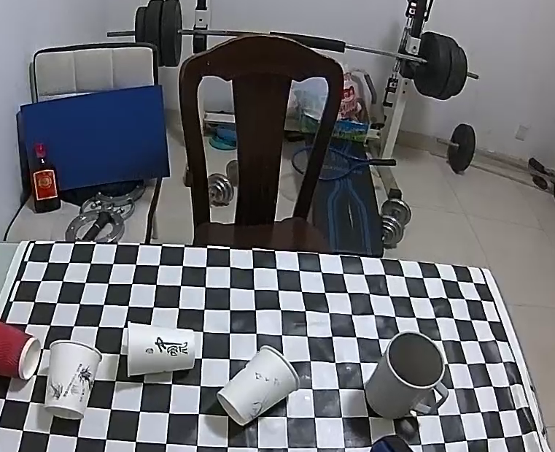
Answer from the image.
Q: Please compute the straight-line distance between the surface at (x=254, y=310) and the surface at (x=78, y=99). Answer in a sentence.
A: The distance from the surface at (x=254, y=310) to the surface at (x=78, y=99) is 3.0 feet.
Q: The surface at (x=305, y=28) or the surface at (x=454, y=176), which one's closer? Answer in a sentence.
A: When the surface at (x=454, y=176) and the surface at (x=305, y=28) are compared by distance to the camera, the closer is the surface at (x=305, y=28).
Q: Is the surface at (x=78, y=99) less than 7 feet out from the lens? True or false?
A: True
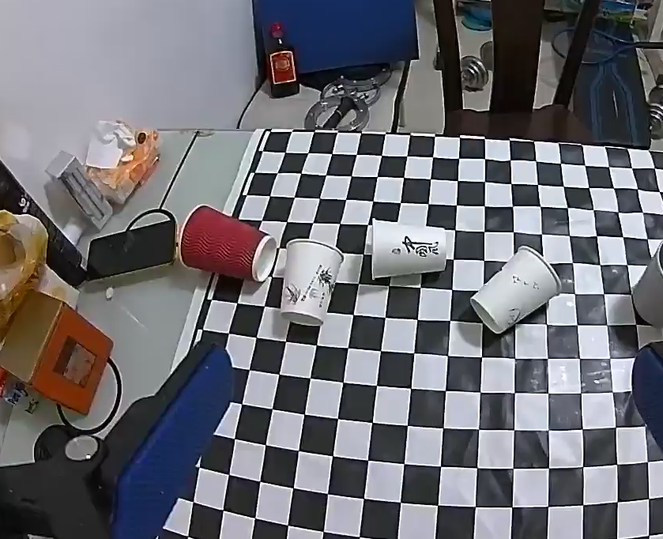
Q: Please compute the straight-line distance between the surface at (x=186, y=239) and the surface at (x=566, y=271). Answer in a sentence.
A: The distance from the surface at (x=186, y=239) to the surface at (x=566, y=271) is 1.5 feet.
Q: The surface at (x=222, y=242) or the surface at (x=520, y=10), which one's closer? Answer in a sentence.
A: When the surface at (x=520, y=10) and the surface at (x=222, y=242) are compared by distance to the camera, the closer is the surface at (x=222, y=242).
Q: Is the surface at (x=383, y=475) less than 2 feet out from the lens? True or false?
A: True
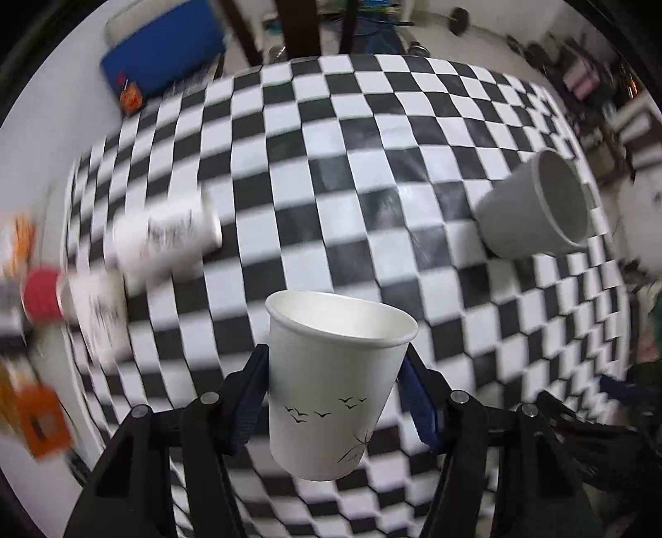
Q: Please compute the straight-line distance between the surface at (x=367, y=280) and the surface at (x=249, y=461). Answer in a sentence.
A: The distance from the surface at (x=367, y=280) to the surface at (x=249, y=461) is 0.7 feet.
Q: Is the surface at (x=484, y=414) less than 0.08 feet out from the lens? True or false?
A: False
